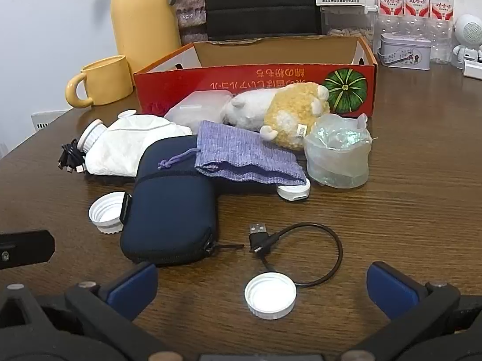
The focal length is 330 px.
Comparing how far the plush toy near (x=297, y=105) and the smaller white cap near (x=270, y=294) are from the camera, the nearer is the smaller white cap.
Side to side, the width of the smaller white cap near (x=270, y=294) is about 3.0 centimeters.
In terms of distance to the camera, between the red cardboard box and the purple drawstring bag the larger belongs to the red cardboard box.
